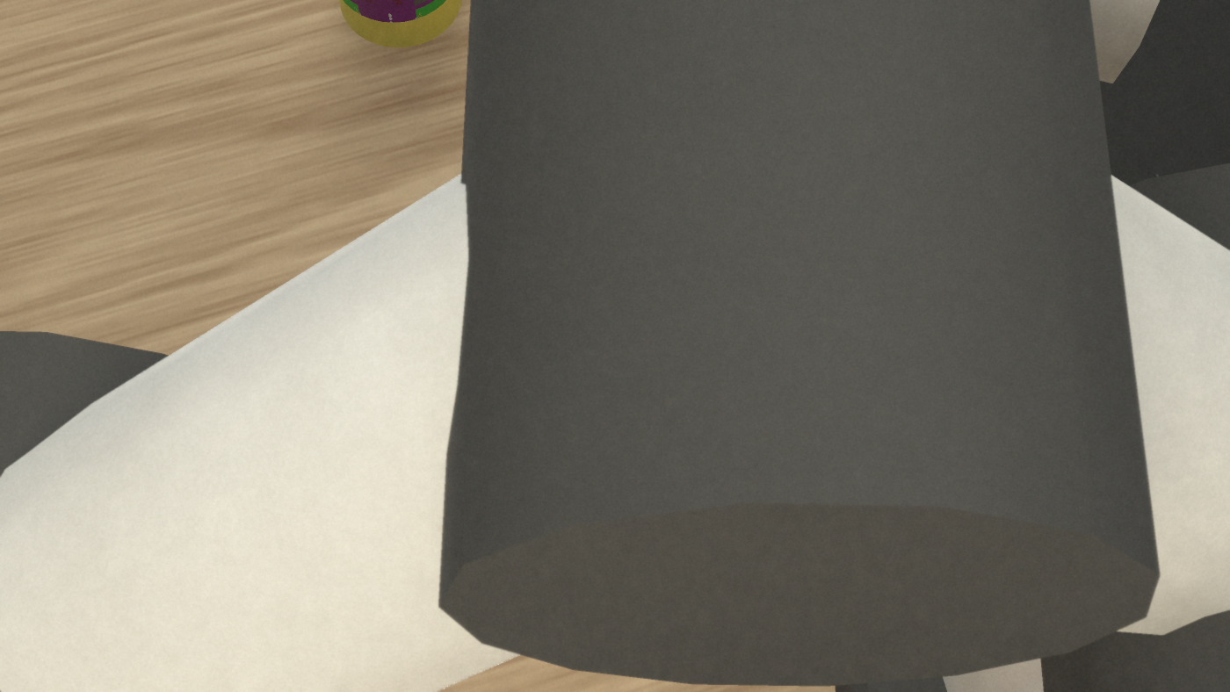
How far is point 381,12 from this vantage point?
0.553 metres

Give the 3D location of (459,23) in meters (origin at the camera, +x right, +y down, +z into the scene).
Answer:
(-0.053, -0.111, 0.576)

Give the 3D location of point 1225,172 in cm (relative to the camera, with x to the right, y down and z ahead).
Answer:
(10.9, -3.1, 30.0)

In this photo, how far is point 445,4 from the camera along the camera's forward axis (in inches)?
22.18

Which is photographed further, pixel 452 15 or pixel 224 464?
pixel 452 15

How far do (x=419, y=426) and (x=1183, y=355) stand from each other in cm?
10.7

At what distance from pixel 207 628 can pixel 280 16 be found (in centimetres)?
37.1

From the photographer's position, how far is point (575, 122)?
0.659ft

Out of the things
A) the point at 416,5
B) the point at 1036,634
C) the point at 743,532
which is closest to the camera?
the point at 743,532

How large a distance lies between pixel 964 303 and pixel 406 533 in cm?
8.4

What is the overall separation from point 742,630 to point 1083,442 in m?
0.057

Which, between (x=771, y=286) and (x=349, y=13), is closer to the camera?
(x=771, y=286)

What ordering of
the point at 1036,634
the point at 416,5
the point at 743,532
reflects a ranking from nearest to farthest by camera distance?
the point at 743,532
the point at 1036,634
the point at 416,5

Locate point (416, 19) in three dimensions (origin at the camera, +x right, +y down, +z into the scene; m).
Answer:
(-0.066, -0.109, 0.559)

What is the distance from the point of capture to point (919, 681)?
452mm

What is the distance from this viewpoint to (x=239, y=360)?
0.803 feet

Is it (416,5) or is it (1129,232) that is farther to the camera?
(416,5)

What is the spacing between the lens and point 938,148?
191mm

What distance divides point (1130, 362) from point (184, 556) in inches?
5.25

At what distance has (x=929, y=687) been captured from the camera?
1.480ft

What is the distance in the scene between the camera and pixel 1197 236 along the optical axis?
26.1 centimetres

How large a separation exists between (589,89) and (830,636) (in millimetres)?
80

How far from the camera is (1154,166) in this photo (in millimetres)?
555
